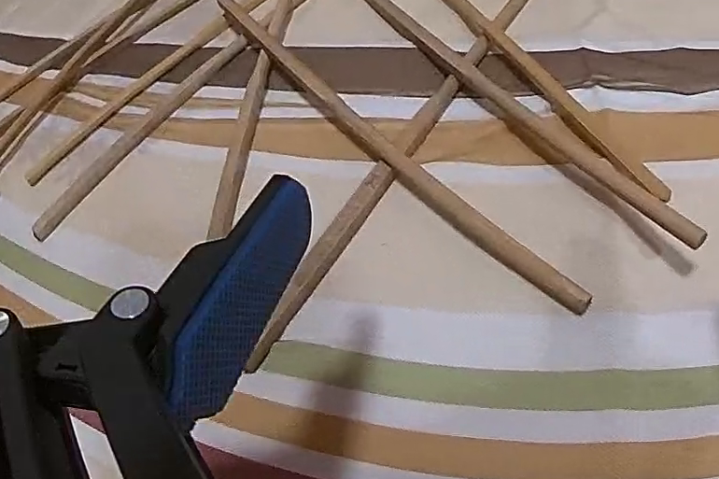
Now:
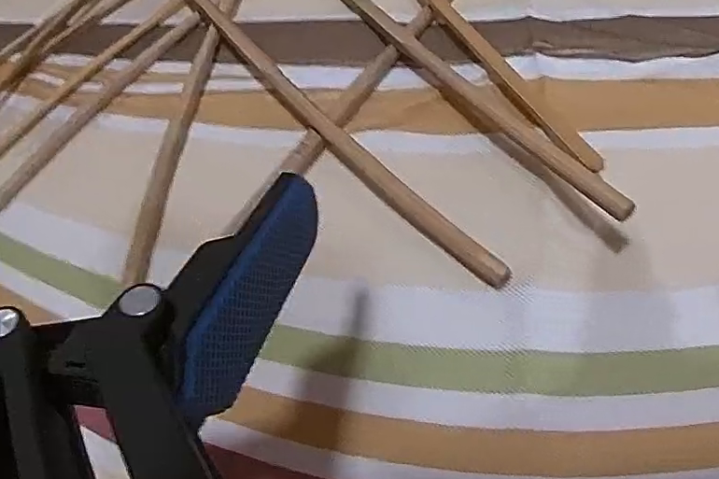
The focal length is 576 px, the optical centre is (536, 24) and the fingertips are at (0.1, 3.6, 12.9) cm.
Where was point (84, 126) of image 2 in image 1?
[131, 151]
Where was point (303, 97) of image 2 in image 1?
[367, 125]
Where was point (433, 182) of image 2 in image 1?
[509, 213]
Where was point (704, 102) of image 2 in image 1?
out of view
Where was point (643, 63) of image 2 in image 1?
[697, 96]
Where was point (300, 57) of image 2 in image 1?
[358, 85]
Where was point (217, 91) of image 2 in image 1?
[273, 119]
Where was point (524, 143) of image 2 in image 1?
[595, 174]
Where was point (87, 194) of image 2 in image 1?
[136, 222]
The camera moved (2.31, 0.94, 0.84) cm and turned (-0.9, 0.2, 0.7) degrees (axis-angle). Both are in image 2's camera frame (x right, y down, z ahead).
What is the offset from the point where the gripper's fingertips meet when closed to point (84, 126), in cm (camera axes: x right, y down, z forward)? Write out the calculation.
In image 1: (131, 151)
Lens distortion: too large to triangulate
Estimated depth ≈ 19.4 cm
Right of the camera ≈ -20.2 cm
Down from the camera ≈ 4.6 cm
Offset = (right, down, depth) - fingertips = (-20.2, 4.6, 19.4) - (0.1, 3.6, 12.9) = (-20.3, 1.0, 6.5) cm
Between the fingers? no
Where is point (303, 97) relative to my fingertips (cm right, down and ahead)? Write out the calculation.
In image 1: (367, 125)
Lens distortion: too large to triangulate
Estimated depth ≈ 19.5 cm
Right of the camera ≈ -8.4 cm
Down from the camera ≈ 2.6 cm
Offset = (right, down, depth) - fingertips = (-8.4, 2.6, 19.5) - (0.1, 3.6, 12.9) = (-8.5, -1.0, 6.6) cm
Between the fingers? no
